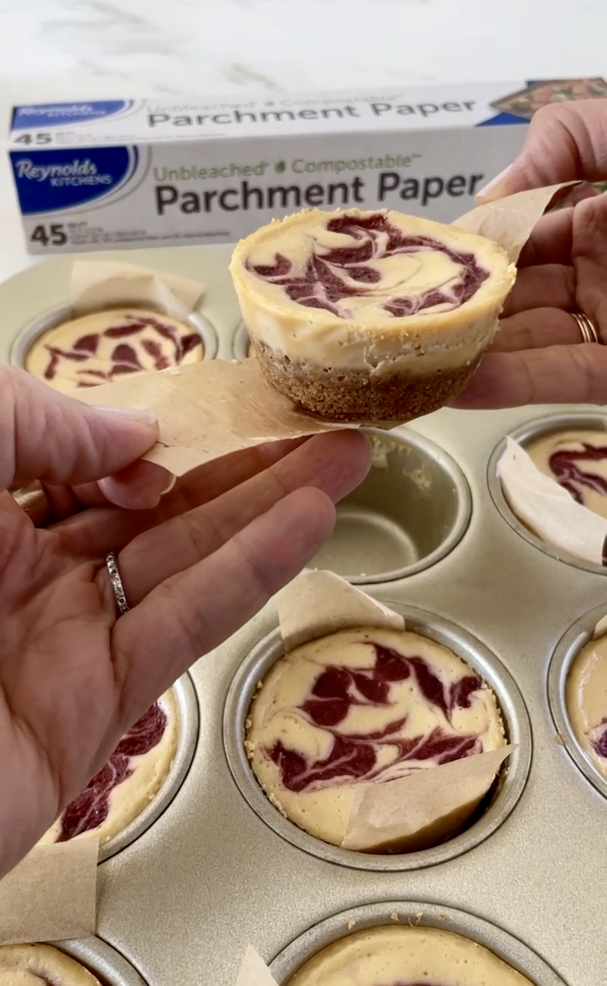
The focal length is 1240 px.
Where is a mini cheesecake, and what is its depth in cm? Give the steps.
Position in the image: (370, 310)
Endpoints: (239, 302), (498, 315)
Size in the image = sqrt((498 - 239)^2 + (315 - 302)^2) = 259 px
True size ≈ 6.4 cm
Depth = focal length * true size / size in the image = 1240 * 6.4 / 259 = 30.6 cm
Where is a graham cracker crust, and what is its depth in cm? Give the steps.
Position in the image: (361, 391)
Endpoints: (268, 381), (461, 393)
Size in the image = sqrt((461 - 268)^2 + (393 - 381)^2) = 193 px
True size ≈ 4.8 cm
Depth = focal length * true size / size in the image = 1240 * 4.8 / 193 = 30.8 cm
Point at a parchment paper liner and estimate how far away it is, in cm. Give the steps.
Position in the image: (244, 392)
Endpoints: (150, 454), (567, 182)
Size in the image = sqrt((567 - 150)^2 + (454 - 182)^2) = 498 px
True size ≈ 13.2 cm
Depth = focal length * true size / size in the image = 1240 * 13.2 / 498 = 32.9 cm
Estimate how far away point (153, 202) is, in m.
0.489
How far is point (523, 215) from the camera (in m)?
0.346
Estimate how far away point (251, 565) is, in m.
0.302
